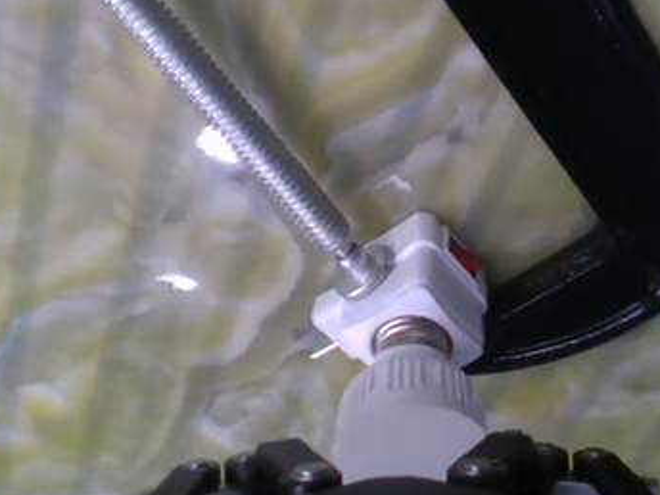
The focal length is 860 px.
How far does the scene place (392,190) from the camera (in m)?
0.312

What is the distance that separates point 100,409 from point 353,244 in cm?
15.6

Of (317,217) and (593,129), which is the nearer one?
(593,129)

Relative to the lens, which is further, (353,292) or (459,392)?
(353,292)

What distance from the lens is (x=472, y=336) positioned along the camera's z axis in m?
0.294

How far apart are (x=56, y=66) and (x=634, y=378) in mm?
253

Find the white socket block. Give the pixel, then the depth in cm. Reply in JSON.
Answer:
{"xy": [405, 298], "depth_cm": 28.7}

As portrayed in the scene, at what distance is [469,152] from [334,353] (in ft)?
0.360

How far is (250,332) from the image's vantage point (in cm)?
36.0

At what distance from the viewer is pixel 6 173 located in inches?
12.80

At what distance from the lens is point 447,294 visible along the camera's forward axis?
294mm

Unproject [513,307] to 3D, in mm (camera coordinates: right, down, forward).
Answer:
(68, 23, 318)

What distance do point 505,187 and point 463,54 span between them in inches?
2.12

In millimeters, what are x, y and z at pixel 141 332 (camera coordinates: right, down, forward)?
(-77, 35, 366)

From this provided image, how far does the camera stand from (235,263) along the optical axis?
1.113 ft

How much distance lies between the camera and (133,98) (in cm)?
30.1

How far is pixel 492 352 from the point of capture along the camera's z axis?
1.080ft

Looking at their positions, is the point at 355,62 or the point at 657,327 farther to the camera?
the point at 657,327
